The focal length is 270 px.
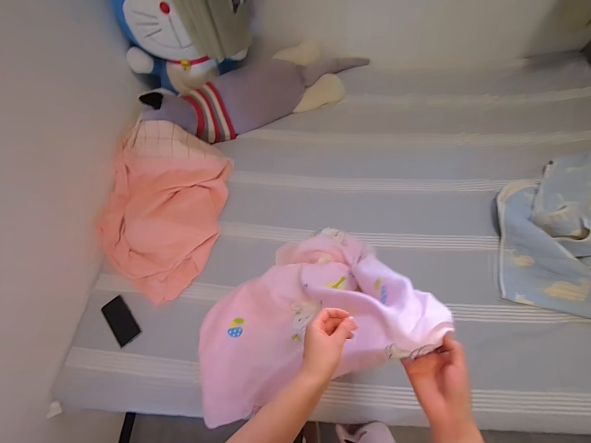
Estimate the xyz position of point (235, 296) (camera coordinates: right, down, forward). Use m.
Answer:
(-0.191, 0.239, 0.852)

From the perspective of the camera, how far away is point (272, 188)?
130.5 cm

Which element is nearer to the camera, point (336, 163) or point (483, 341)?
point (483, 341)

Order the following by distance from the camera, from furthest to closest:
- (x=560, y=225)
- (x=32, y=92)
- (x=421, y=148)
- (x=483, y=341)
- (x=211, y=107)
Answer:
(x=421, y=148) → (x=211, y=107) → (x=483, y=341) → (x=560, y=225) → (x=32, y=92)

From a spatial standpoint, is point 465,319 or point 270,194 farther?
point 270,194

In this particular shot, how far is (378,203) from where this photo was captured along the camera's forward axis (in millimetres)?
1284

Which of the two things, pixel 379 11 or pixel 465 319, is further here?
pixel 379 11

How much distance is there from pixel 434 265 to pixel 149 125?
4.078 feet

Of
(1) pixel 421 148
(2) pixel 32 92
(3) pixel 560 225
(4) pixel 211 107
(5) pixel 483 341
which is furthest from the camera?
(1) pixel 421 148

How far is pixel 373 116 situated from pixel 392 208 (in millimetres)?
444

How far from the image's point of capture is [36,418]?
68.1cm

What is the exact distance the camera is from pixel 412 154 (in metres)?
1.219

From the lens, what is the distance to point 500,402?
862 mm

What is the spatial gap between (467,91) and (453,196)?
42.2cm

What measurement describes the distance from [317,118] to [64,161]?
98.7 centimetres

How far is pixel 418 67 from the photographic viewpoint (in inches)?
45.96

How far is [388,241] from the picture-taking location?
1250 mm

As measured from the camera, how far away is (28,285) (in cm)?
56.3

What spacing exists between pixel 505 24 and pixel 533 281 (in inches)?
36.63

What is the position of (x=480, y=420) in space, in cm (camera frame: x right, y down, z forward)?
(61.4, 66.0, 89.0)

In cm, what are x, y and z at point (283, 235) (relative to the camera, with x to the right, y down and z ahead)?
(-5.7, 6.9, 132.8)

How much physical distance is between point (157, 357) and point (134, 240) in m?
0.416

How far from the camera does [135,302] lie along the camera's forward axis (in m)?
0.902
